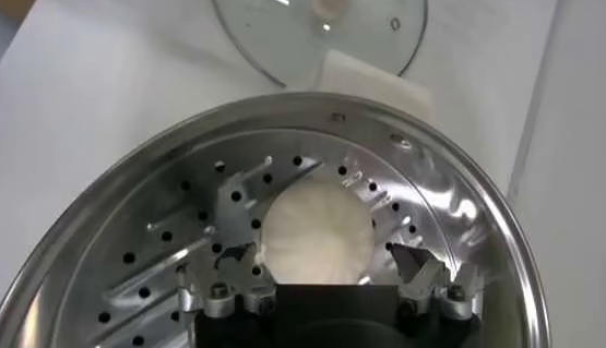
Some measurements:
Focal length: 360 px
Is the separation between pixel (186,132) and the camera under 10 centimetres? no
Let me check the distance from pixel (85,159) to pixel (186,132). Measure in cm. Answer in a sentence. The distance from pixel (85,159) to pixel (186,132) is 22.6 centimetres.
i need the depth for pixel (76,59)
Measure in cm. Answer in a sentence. In this image, the depth of pixel (76,59) is roughly 35.0 centimetres.
